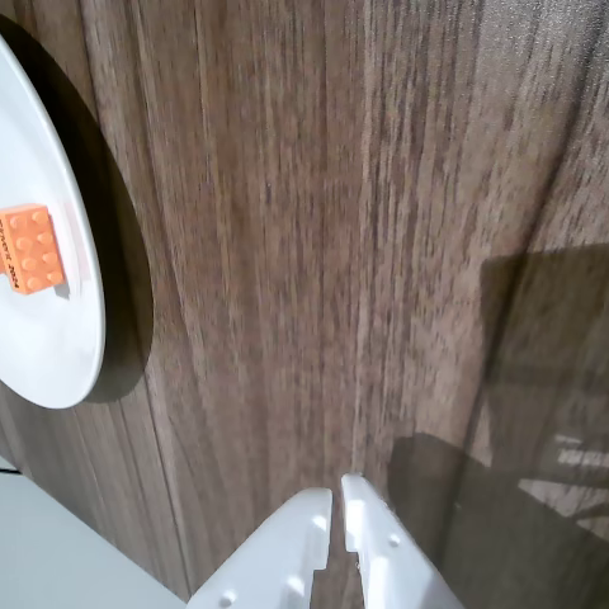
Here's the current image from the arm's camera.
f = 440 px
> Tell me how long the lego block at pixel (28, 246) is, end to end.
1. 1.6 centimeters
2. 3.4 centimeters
2
